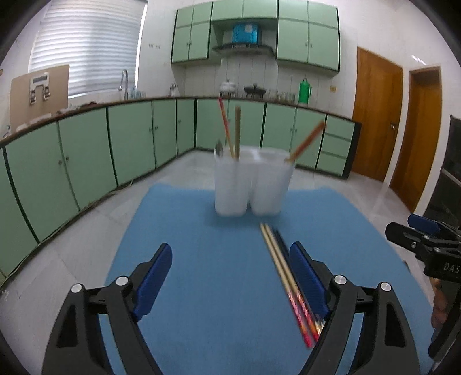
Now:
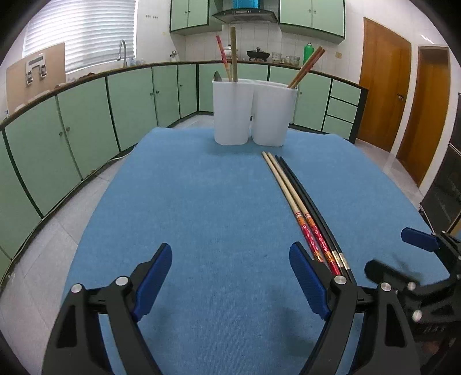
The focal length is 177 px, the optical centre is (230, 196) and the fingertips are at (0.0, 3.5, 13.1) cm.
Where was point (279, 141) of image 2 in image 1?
[277, 208]
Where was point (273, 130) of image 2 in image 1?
[271, 200]
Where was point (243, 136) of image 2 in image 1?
[242, 207]
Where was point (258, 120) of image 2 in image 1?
[256, 193]
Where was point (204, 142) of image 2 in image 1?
[205, 210]
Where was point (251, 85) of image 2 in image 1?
[252, 165]
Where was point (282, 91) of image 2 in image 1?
[281, 169]
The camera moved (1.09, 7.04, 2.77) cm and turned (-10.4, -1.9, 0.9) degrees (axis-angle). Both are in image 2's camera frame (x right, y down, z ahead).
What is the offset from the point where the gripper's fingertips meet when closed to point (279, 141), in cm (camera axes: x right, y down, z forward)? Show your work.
In image 1: (277, 208)
Lens distortion: too large to triangulate
Depth by eye ≈ 32.7 cm
Right of the camera ≈ 9.7 cm
Down from the camera ≈ -10.7 cm
From the fingertips = (right, down, depth) − fingertips = (9.7, -10.7, 32.7) − (0.0, 3.5, 13.1) = (9.7, -14.2, 19.6) cm
Is that point where the fingertips would close? no
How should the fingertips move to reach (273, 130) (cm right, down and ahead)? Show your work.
In image 1: (271, 200)
Lens distortion: too large to triangulate
Depth by eye ≈ 30.5 cm
Right of the camera ≈ 8.0 cm
Down from the camera ≈ -12.2 cm
From the fingertips = (right, down, depth) − fingertips = (8.0, -12.2, 30.5) − (0.0, 3.5, 13.1) = (8.0, -15.7, 17.4) cm
Is that point where the fingertips would close? no
